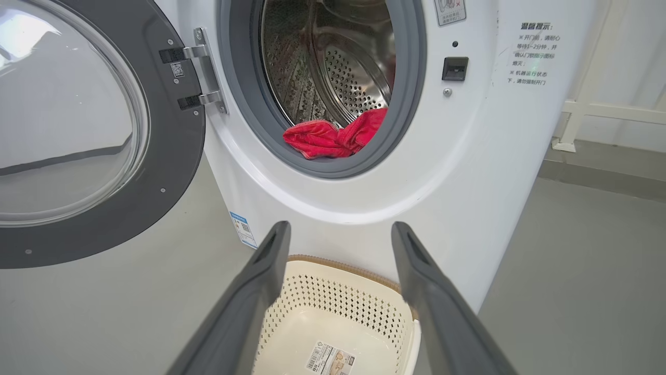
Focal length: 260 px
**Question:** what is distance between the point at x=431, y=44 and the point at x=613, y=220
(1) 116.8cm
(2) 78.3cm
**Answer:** (2) 78.3cm

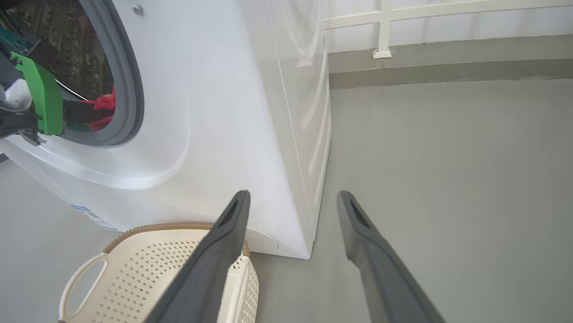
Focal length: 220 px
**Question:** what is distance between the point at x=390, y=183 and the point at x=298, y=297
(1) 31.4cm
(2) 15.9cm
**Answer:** (1) 31.4cm

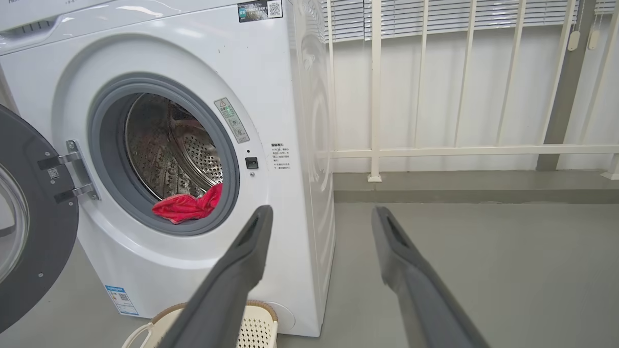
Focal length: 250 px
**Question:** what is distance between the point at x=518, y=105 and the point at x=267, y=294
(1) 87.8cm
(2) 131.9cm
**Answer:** (2) 131.9cm

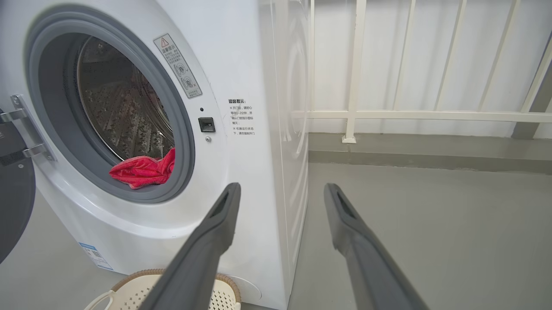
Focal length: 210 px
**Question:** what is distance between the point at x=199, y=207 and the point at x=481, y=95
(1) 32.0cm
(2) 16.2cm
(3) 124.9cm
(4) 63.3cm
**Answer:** (3) 124.9cm

